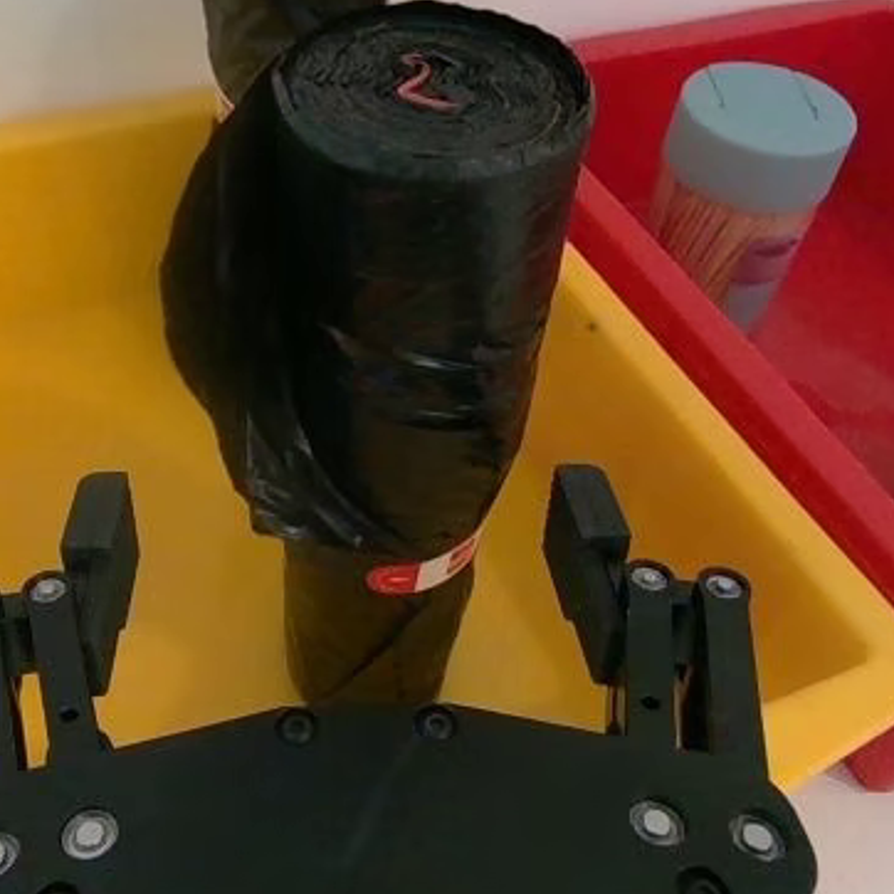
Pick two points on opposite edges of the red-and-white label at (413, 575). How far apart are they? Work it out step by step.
True size ≈ 2.0 cm
Edge pixels: (373, 589), (474, 554)
Size in pixels = √((474 − 373)² + (589 − 554)²) = 107 px
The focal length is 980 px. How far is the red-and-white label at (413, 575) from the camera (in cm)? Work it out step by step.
Depth = focal length × true size ÷ size in pixels = 980 × 2.0 ÷ 107 = 18.3 cm
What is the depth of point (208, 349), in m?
0.135
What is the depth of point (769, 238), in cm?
28.1
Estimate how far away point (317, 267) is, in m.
0.132
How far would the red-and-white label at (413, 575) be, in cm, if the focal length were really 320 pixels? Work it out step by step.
Depth = focal length × true size ÷ size in pixels = 320 × 2.0 ÷ 107 = 6.0 cm
